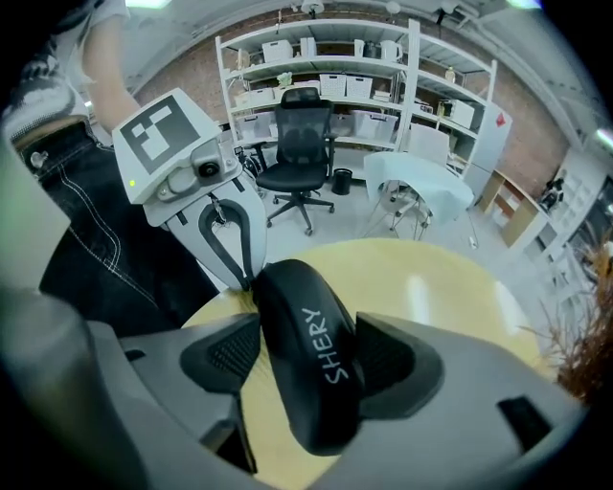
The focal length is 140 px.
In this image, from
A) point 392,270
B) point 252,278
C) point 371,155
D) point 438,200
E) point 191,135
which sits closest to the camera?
point 191,135

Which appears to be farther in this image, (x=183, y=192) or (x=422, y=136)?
(x=422, y=136)

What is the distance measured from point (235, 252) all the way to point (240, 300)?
114.8cm

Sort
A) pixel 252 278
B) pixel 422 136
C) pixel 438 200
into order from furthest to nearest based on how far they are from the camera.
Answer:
pixel 422 136 > pixel 438 200 > pixel 252 278

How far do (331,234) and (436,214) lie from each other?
31.40 inches

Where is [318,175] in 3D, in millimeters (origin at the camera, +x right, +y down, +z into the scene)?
(89, -488, 995)

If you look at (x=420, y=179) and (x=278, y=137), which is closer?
(x=420, y=179)

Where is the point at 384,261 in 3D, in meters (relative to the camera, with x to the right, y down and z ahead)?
(0.105, 0.026, 0.179)

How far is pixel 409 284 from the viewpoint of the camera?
15.3 cm

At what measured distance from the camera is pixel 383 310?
0.451 ft

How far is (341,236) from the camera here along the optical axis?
47.55 inches

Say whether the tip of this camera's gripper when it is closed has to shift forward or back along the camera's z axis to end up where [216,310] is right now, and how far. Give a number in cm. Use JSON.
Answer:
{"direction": "forward", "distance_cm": 3.7}

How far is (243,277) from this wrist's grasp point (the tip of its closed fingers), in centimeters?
6.5

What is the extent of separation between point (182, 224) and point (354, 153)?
2.285 m

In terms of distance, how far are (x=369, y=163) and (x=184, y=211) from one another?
981mm

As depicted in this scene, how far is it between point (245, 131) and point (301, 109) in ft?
2.884

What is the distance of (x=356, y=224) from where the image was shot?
51.13 inches

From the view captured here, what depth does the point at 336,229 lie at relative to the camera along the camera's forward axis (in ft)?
4.145

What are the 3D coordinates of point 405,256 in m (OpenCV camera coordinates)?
(0.142, 0.020, 0.182)

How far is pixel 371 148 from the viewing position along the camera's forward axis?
1.669 metres

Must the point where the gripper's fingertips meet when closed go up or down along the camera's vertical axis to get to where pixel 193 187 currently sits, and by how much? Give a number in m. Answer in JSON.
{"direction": "up", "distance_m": 0.101}

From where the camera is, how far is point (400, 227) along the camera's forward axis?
4.124 ft

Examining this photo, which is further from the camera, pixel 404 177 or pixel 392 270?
pixel 404 177

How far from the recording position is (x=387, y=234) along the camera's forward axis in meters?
1.199

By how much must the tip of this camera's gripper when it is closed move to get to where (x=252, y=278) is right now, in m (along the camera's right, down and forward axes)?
(-0.046, -0.018, 0.029)

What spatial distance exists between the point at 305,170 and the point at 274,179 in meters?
0.268

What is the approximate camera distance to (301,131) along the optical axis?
1077mm
